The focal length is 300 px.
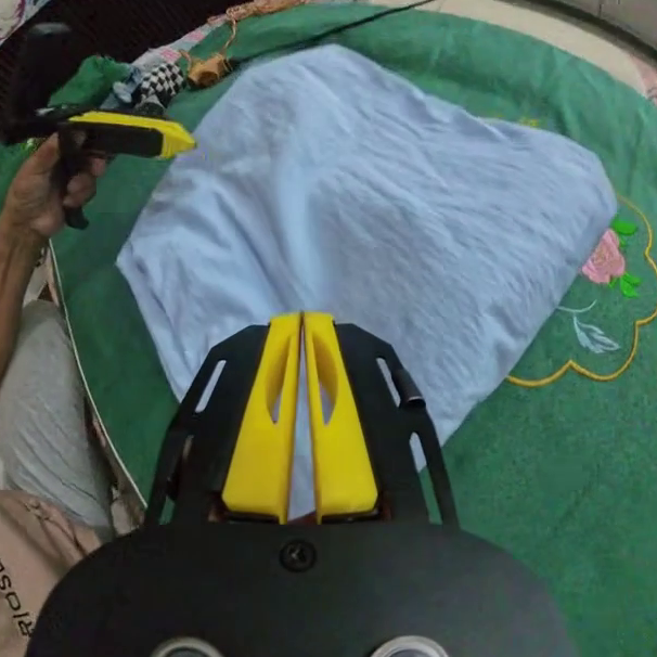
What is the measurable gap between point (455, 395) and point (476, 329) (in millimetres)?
49

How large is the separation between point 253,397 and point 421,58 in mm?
513

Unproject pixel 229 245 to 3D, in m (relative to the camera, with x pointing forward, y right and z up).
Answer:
(0.275, -0.094, 0.079)

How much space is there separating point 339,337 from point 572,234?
0.245 meters

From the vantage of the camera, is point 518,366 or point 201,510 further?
point 518,366

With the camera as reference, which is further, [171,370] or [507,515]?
[171,370]

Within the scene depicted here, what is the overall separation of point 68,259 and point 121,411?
1.065 ft

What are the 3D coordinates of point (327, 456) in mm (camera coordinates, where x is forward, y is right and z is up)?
(69, 0, -30)

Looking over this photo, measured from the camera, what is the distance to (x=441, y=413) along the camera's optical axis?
0.204 meters

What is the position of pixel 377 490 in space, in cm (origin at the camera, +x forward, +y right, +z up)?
(6.3, 1.1, -3.6)

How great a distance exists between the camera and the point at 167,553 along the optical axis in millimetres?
41

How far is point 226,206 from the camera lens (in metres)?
0.283

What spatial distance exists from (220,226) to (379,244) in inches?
6.22

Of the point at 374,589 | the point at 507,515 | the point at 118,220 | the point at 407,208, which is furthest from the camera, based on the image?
the point at 118,220

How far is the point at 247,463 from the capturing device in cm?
6.6

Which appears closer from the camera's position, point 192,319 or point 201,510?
point 201,510

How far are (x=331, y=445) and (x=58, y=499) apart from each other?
1.539 feet

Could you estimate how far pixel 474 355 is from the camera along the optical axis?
20.5 centimetres

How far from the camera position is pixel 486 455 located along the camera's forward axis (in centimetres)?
19.3

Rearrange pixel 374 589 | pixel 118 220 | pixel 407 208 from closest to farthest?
pixel 374 589
pixel 407 208
pixel 118 220

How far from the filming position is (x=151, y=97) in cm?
43.0

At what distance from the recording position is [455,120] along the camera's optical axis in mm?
268

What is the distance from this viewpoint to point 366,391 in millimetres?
86
